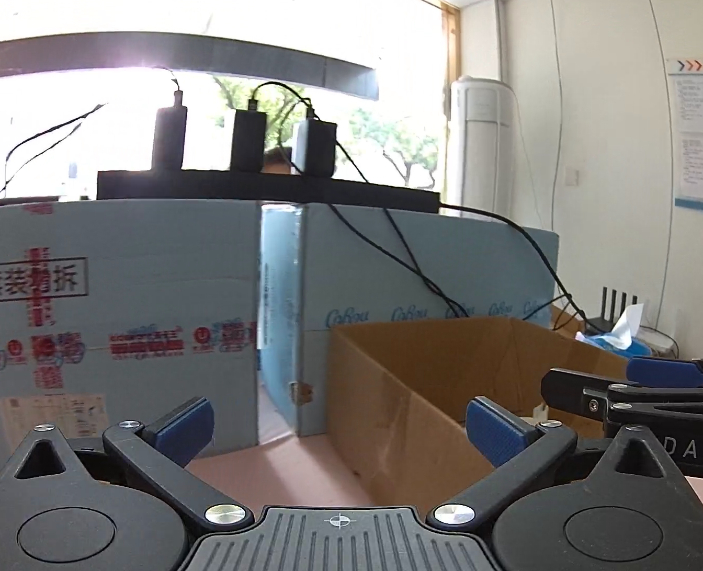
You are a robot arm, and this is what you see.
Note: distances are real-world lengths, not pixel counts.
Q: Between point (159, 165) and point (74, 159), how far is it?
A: Looks like 2.73 meters.
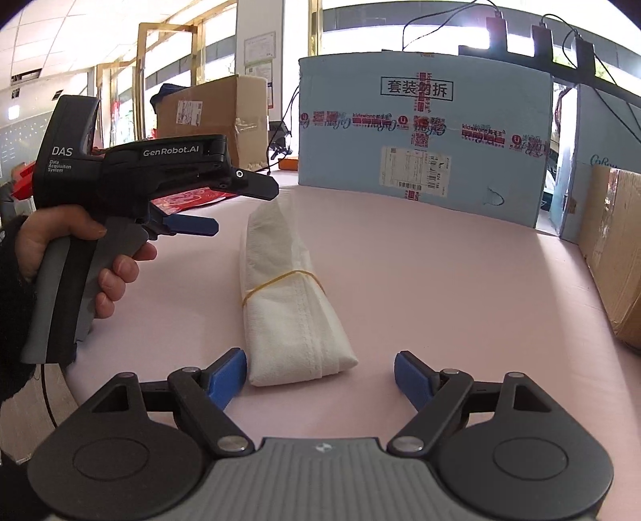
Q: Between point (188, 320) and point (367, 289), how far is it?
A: Looks like 0.15 meters.
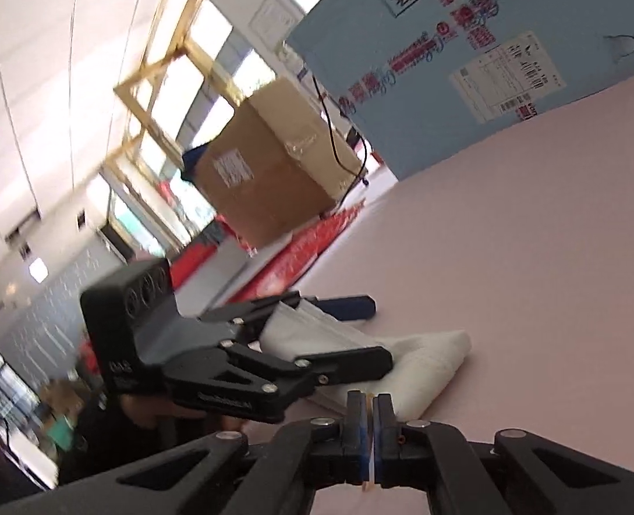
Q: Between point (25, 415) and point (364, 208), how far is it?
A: Looks like 5.78 meters.
